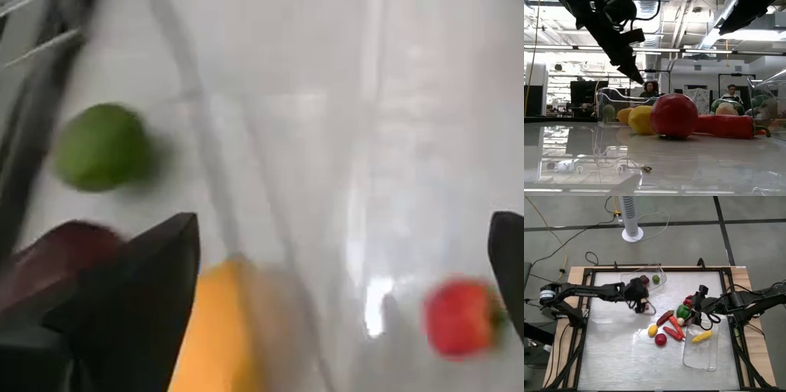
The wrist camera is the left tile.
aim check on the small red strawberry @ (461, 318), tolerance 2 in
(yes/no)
no

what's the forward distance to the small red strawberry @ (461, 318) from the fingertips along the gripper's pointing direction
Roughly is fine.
It's 6 cm.

